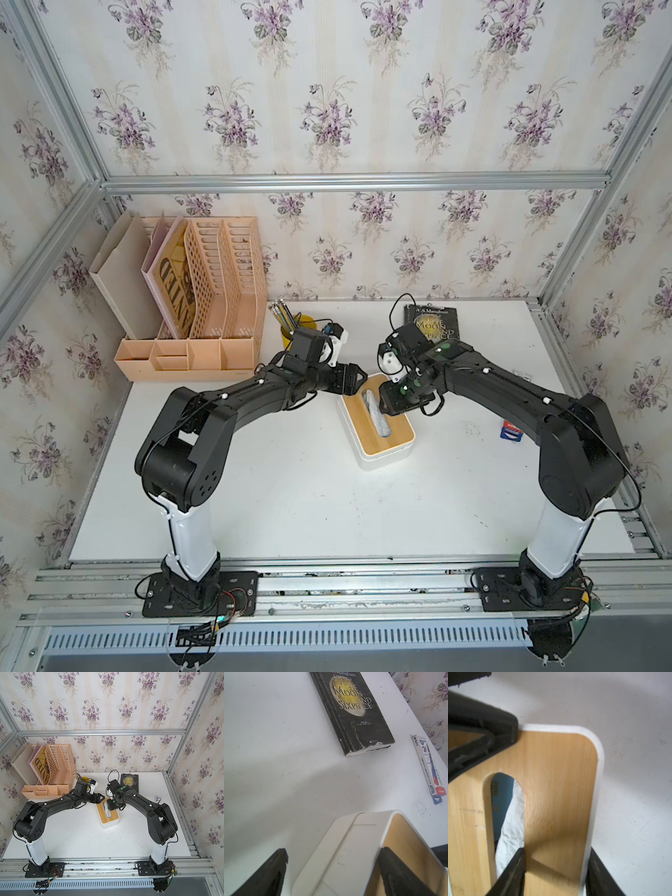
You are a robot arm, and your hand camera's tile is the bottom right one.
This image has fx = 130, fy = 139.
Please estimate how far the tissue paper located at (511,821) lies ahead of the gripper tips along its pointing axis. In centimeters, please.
2.0 cm
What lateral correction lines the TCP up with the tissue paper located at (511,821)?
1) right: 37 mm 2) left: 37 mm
2
